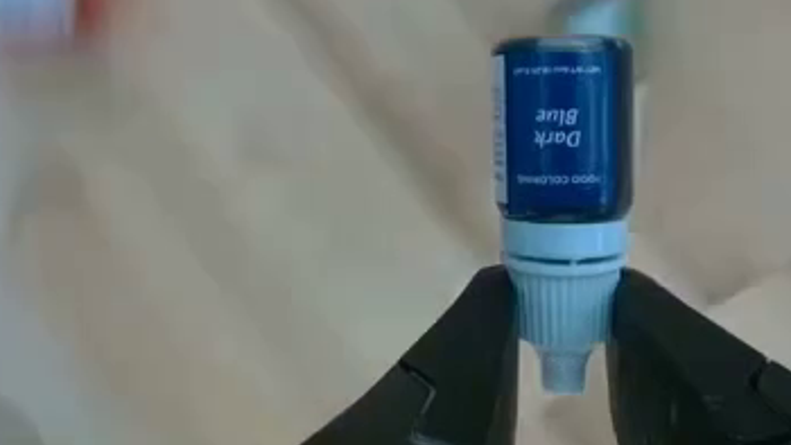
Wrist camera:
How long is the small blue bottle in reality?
4.8 centimeters
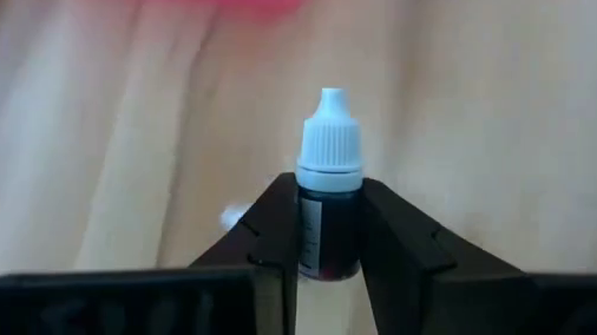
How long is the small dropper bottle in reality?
4.8 centimeters
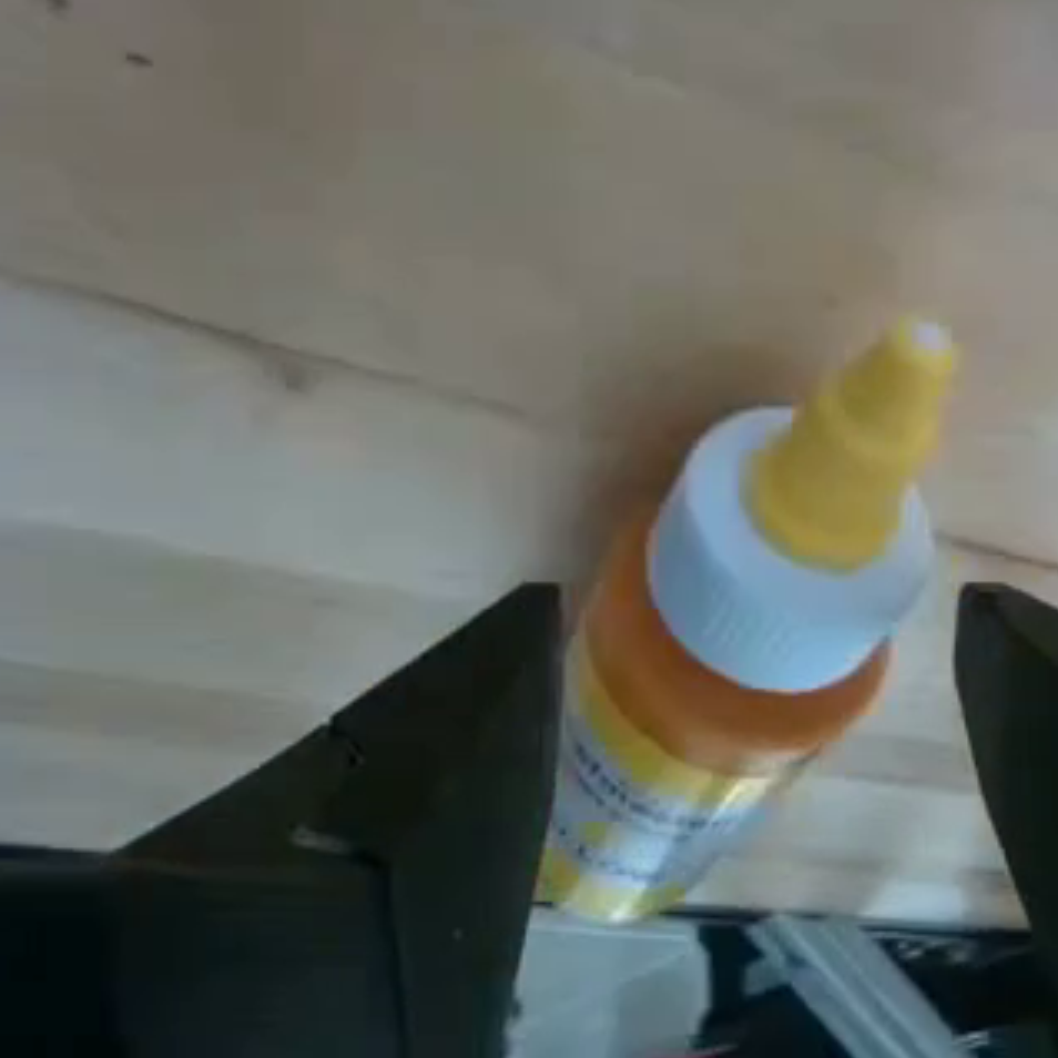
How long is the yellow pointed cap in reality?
2.5 centimeters
